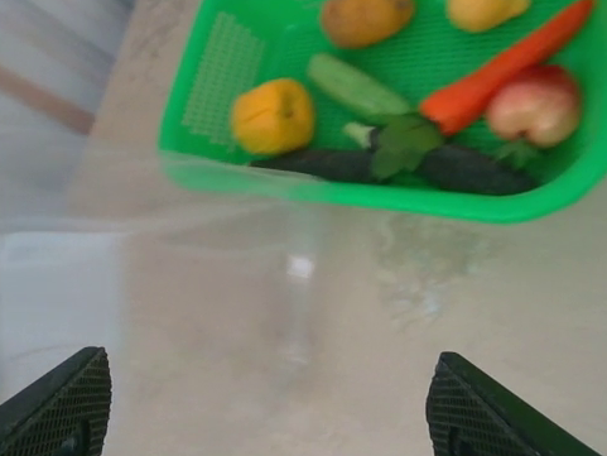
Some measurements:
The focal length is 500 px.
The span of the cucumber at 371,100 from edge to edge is 3.4 cm.
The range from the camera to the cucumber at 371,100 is 43.2 cm.
